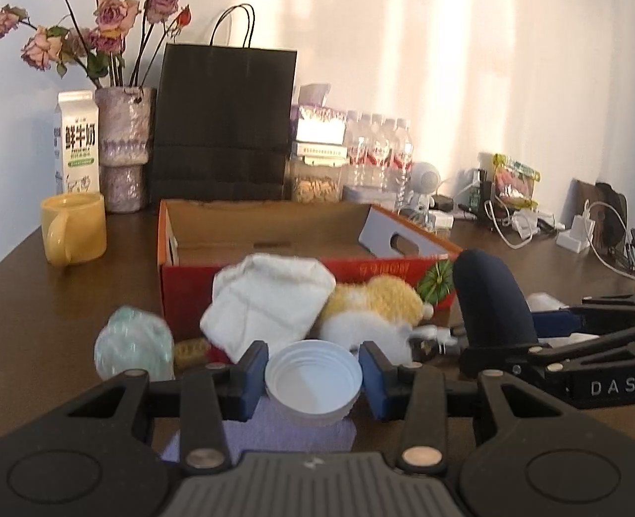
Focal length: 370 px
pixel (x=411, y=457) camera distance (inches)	2.3
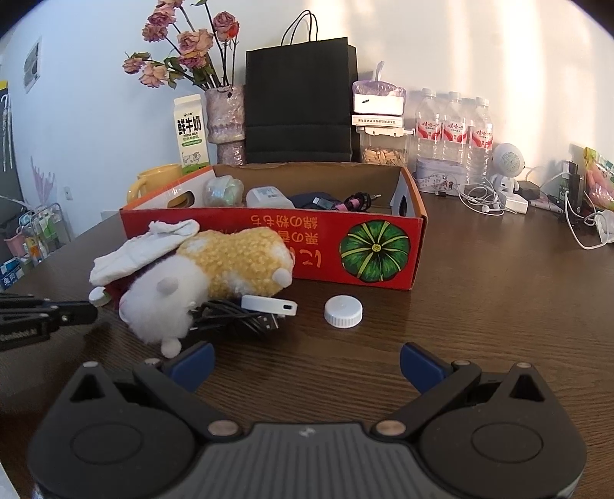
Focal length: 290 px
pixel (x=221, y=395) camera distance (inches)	6.6
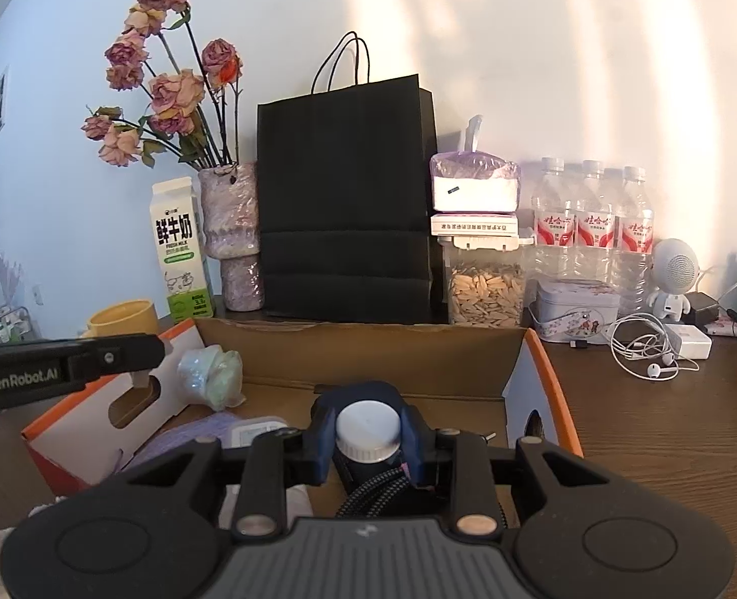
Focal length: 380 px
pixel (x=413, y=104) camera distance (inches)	16.2
